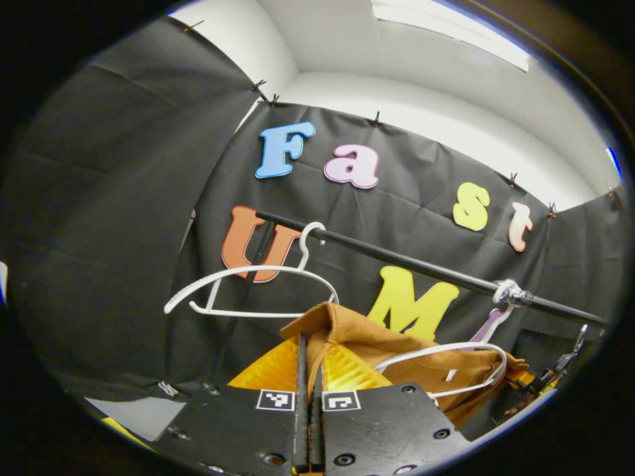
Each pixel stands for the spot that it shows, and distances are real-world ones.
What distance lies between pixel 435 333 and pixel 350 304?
37.9 cm

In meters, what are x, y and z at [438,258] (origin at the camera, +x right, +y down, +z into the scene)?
(0.446, 0.085, 0.684)

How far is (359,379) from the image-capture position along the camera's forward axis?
0.259ft

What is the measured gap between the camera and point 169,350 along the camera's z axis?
659 mm

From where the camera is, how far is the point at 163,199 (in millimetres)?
629

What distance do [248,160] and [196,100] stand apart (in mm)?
420

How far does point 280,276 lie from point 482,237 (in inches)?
31.93

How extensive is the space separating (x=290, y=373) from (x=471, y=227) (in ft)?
2.83

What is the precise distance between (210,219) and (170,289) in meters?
0.38

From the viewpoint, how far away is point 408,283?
0.67 meters

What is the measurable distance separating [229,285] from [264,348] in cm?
31.9

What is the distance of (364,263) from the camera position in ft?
2.34

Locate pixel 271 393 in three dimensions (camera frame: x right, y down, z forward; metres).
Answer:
(-0.018, 0.070, 0.061)

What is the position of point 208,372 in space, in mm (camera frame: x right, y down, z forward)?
(-527, 743, 727)

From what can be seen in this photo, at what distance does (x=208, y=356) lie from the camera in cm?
73.1

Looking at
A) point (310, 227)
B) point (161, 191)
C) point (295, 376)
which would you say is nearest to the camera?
point (295, 376)

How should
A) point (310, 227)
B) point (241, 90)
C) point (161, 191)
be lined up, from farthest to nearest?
point (241, 90) > point (161, 191) > point (310, 227)

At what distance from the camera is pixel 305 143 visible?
2.708 feet

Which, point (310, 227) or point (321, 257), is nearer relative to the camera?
point (310, 227)

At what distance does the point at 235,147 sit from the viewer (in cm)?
81.5

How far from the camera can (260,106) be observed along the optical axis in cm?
90.5

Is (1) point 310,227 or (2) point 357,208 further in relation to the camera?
(2) point 357,208

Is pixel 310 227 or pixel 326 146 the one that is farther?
pixel 326 146
